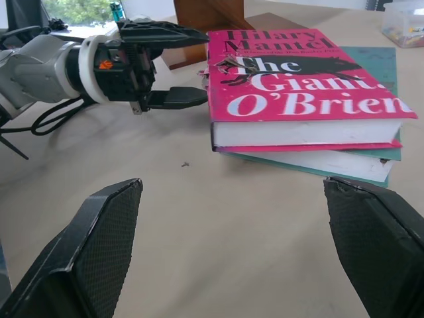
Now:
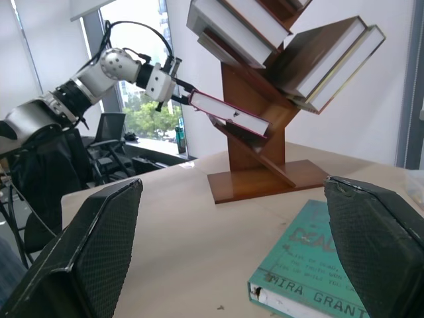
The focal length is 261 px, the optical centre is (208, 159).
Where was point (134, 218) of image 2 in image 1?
on the gripper
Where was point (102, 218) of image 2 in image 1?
on the gripper
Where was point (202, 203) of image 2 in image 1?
hidden
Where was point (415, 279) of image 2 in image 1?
on the gripper
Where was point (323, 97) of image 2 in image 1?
out of view
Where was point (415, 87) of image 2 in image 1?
out of view
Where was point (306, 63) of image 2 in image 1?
out of view
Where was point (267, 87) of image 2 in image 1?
out of view
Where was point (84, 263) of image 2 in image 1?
on the gripper
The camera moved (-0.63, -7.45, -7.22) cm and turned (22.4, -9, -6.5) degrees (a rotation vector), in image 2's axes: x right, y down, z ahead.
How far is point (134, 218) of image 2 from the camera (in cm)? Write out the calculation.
Same point in image 1: it moves with the camera, so can't triangulate
Depth by eye ≈ 9.3 cm
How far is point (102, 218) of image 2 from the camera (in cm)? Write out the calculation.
Same point in image 1: it moves with the camera, so can't triangulate
Depth by eye ≈ 6.8 cm
